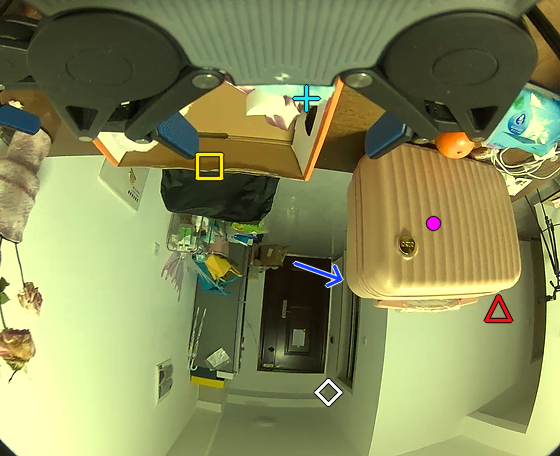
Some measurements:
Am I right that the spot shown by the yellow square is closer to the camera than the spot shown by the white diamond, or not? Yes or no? yes
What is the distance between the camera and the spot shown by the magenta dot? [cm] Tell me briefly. The depth is 31 cm.
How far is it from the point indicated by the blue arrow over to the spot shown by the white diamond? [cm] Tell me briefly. I get 199 cm.
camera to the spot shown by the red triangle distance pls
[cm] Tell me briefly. That's 231 cm.
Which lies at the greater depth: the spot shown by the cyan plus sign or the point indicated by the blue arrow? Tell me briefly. The point indicated by the blue arrow is the farther one.
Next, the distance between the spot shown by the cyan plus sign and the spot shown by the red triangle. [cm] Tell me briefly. I'd say 365 cm.
